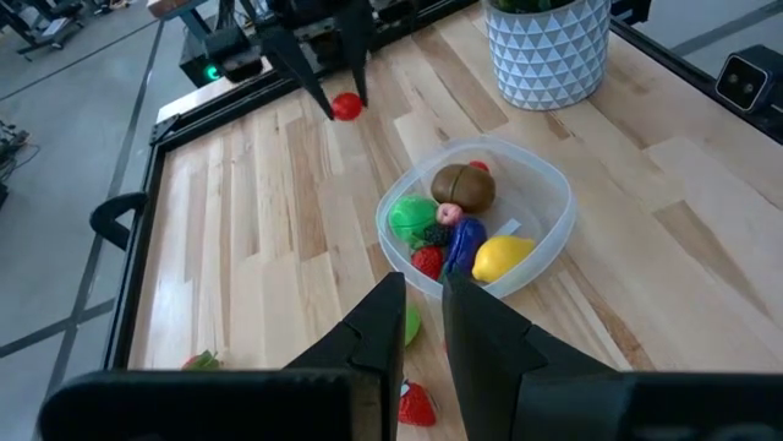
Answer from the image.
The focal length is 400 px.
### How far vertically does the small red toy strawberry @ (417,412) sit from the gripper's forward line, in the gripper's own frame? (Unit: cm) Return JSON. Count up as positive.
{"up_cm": -18.9}

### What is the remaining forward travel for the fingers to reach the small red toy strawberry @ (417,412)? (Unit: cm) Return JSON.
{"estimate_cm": 14.5}

